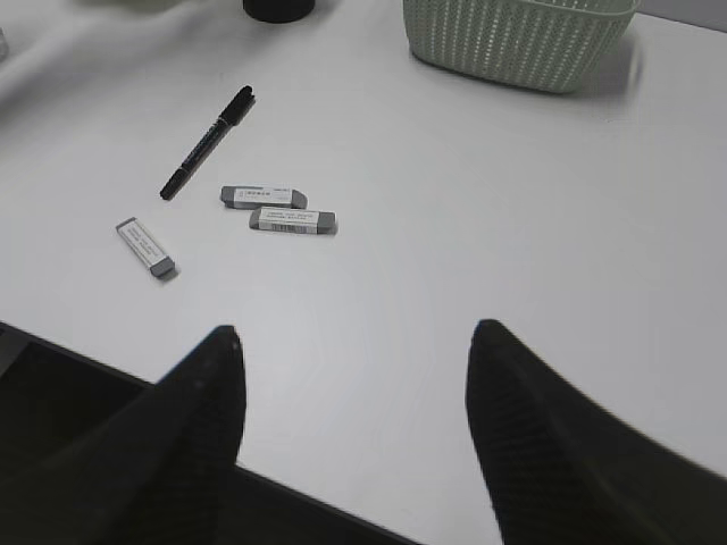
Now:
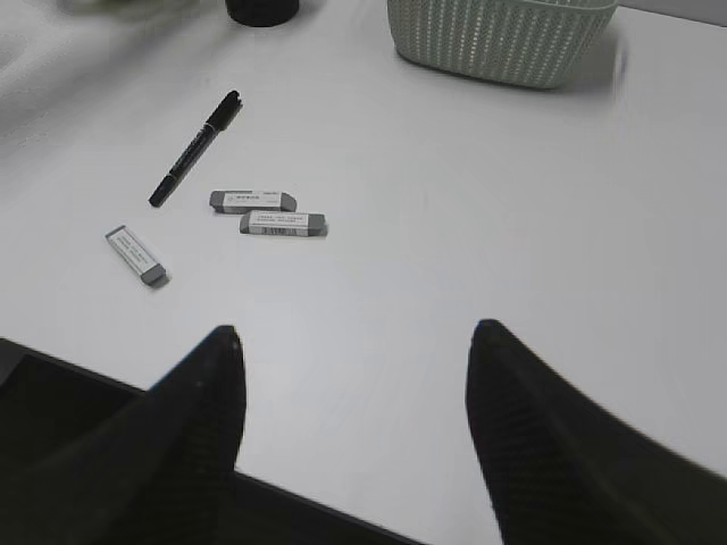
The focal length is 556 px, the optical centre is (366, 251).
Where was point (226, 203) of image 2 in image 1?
[236, 199]
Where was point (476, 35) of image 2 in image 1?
[492, 38]
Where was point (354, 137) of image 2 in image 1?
[366, 137]
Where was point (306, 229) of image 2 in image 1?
[315, 227]
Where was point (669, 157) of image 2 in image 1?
[683, 166]
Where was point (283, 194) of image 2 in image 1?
[294, 191]
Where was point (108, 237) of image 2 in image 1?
[118, 229]
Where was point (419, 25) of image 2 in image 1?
[435, 26]
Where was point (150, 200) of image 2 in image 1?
[161, 193]
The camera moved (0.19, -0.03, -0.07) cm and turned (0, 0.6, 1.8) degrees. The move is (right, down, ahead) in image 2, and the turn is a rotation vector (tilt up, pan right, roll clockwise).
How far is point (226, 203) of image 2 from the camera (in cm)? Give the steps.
Same point in image 1: (236, 199)
Lens distortion: small
Without the rotation = (236, 199) rotated by (0, -0.6, -1.8) degrees = (228, 203)
Parallax in x = 228 - 226 = 2 px, too small to triangulate
Depth by eye ≈ 41.9 cm
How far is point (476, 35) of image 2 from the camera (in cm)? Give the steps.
Same point in image 1: (492, 38)
Lens distortion: small
Without the rotation = (492, 38) rotated by (0, -0.6, -1.8) degrees = (479, 35)
Parallax in x = 479 - 476 = 3 px, too small to triangulate
Depth by eye ≈ 47.9 cm
